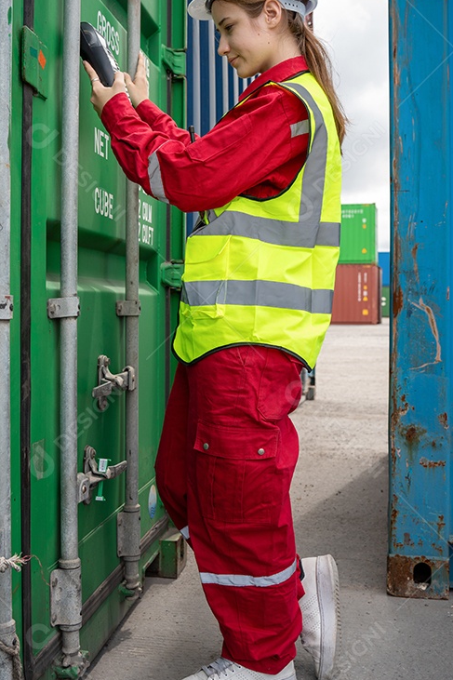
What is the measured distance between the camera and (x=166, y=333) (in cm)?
305

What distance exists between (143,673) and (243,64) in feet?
5.70

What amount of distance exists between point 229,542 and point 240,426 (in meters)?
0.31

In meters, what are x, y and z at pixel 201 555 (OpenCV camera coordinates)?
(-0.07, 0.56, 2.04)

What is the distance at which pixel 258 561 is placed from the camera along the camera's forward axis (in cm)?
199

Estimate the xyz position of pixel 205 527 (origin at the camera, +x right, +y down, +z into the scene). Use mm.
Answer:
(-56, 490, 2041)

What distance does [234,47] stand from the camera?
6.94 feet

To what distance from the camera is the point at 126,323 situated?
7.99 feet

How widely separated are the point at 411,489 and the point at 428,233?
36.5 inches

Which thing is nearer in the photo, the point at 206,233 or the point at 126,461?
the point at 206,233

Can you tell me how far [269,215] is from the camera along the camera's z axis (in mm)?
2005

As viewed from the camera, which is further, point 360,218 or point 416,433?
point 360,218

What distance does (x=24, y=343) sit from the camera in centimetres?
172

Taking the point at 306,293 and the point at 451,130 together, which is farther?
the point at 451,130

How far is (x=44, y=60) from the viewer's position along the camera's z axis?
176 cm

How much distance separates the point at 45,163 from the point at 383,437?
457 centimetres

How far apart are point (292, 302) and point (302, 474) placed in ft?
9.58

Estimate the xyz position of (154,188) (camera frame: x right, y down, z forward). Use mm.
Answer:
(-179, -379, 1904)

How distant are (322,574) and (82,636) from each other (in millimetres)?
709

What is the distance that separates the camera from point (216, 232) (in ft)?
6.55

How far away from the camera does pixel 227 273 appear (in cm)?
195

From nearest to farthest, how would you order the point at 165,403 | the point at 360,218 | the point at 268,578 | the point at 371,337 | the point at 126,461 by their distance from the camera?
the point at 268,578
the point at 126,461
the point at 165,403
the point at 371,337
the point at 360,218

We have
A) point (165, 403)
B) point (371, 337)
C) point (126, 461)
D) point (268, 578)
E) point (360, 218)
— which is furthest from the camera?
point (360, 218)
